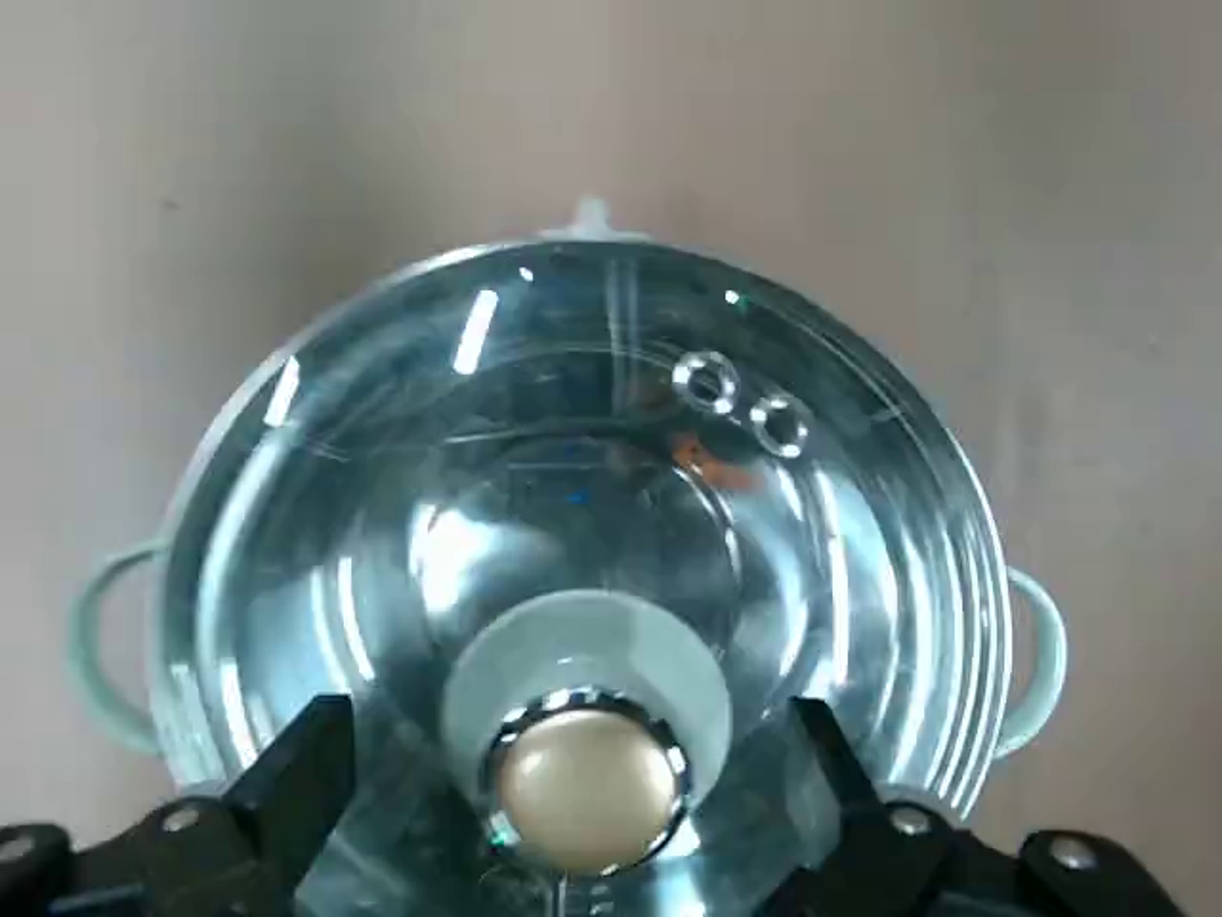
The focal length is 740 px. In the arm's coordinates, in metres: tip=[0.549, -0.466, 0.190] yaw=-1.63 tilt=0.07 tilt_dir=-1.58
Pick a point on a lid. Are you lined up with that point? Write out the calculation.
Lid: at (621, 434)
Going straight down, the gripper lands at: (575, 709)
Offset right in the image ≈ 0.018 m
Offset up in the image ≈ 0.048 m
Image right, in the arm's axes = (cos(yaw), sin(yaw)) = (cos(-1.63), sin(-1.63)) = (-0.059, -0.998)
Image up, in the arm's axes = (-sin(yaw), cos(yaw)) = (0.998, -0.059)
Move = offset right × image right + offset up × image up = 0.018 × (-0.059, -0.998) + 0.048 × (0.998, -0.059) = (0.047, -0.021) m
Goal = tip + move = (0.549, -0.466) + (0.047, -0.021) = (0.596, -0.487) m
Length of the move = √(0.047² + (-0.021)²) = 0.051 m
Lined up (within 0.02 m)? 0.051 ≥ 0.02, so no
